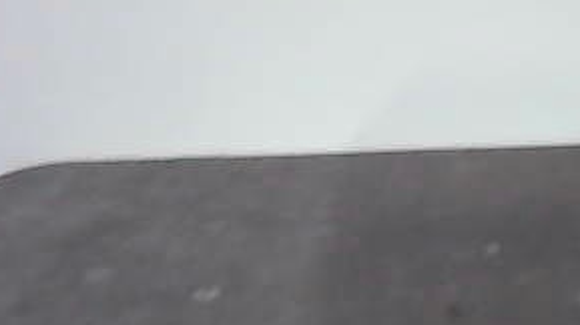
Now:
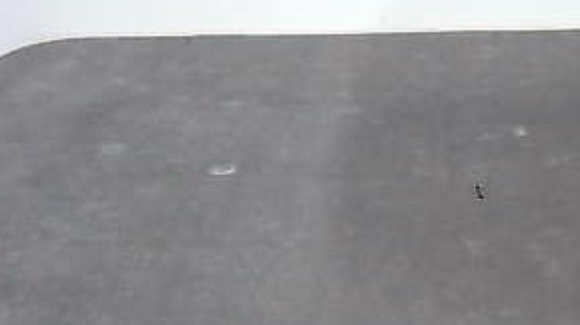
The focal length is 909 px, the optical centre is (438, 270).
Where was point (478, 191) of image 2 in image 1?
[452, 311]
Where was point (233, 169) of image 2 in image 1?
[216, 293]
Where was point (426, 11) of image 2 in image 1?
[401, 131]
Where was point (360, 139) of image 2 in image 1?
[339, 260]
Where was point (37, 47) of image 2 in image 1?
[22, 172]
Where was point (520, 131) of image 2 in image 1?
[491, 249]
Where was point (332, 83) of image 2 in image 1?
[311, 203]
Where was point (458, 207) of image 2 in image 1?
out of view
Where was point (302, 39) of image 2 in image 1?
[282, 158]
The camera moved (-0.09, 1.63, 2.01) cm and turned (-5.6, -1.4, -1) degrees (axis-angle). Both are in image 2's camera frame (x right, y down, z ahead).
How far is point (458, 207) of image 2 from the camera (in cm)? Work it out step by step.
Match in image 1: out of view, so can't triangulate
Depth by eye ≈ 46.4 cm
